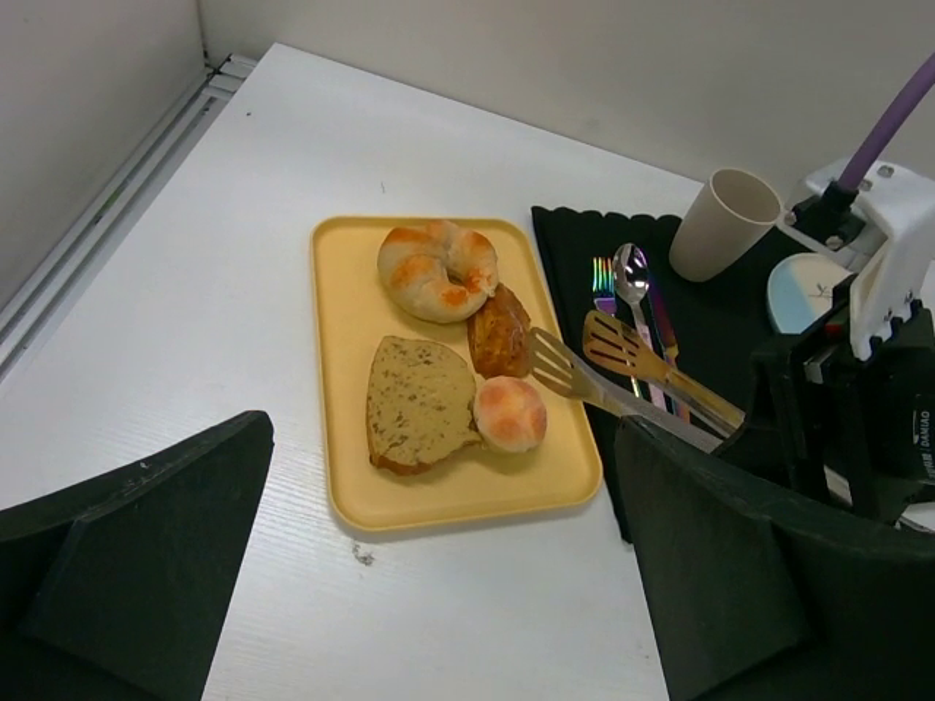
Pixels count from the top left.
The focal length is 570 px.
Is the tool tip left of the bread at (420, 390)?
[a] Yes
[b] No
[b] No
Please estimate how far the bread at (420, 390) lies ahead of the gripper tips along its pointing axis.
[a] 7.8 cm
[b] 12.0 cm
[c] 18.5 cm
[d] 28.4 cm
[c] 18.5 cm
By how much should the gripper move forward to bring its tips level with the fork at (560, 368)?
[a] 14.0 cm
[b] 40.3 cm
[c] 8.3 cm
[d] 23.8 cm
[d] 23.8 cm
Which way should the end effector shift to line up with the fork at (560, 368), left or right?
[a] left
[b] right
[b] right
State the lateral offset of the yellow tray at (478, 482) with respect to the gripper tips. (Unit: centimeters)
1.8 cm right
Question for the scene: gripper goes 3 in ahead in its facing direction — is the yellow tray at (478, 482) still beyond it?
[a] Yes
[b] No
[a] Yes
